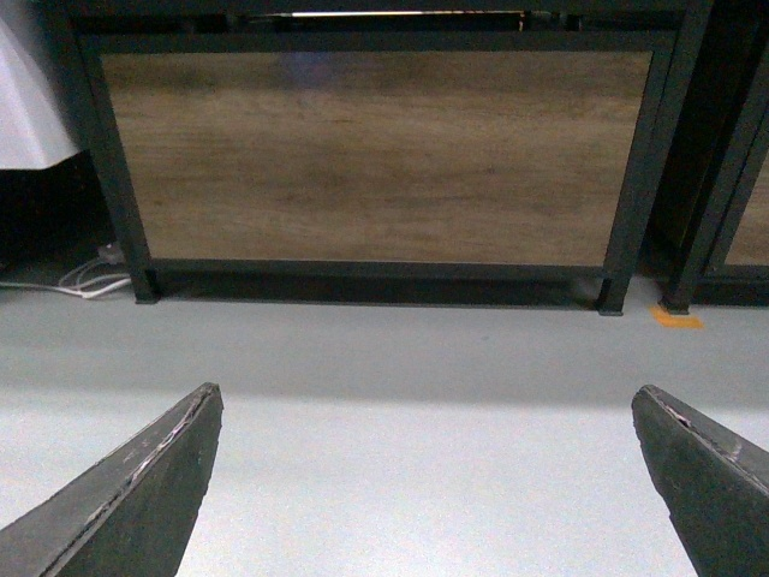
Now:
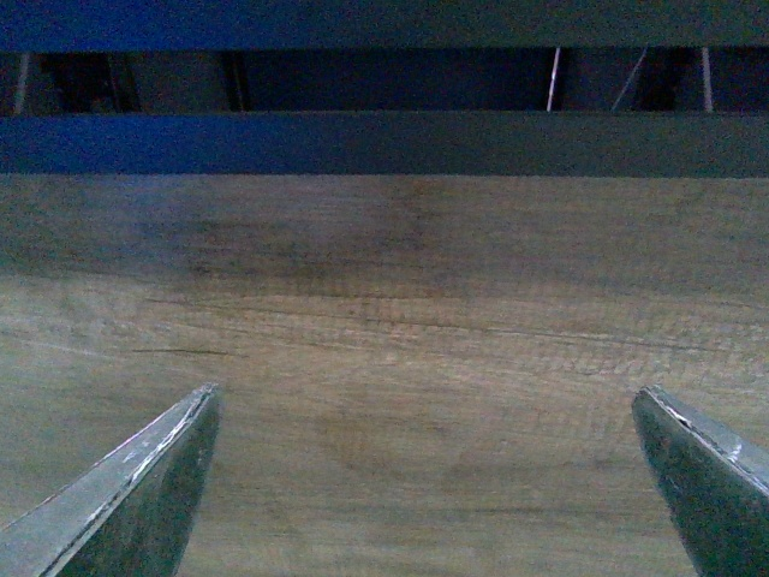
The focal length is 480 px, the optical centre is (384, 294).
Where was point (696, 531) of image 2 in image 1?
on the gripper
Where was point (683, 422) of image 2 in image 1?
on the gripper
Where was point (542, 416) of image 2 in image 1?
moved
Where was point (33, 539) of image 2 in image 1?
on the gripper
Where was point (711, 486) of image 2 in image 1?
on the gripper
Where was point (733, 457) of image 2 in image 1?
on the gripper
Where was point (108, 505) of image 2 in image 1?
on the gripper
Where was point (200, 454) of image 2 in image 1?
on the gripper
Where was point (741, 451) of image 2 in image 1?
on the gripper
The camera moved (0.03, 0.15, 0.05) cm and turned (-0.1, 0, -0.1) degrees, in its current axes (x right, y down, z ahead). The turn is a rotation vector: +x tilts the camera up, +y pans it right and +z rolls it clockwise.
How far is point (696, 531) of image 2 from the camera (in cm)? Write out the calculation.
Match in image 1: it moves with the camera, so can't triangulate
Depth ≈ 8.3 cm
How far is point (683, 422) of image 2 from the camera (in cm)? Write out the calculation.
Match in image 1: it moves with the camera, so can't triangulate
Depth ≈ 8.6 cm
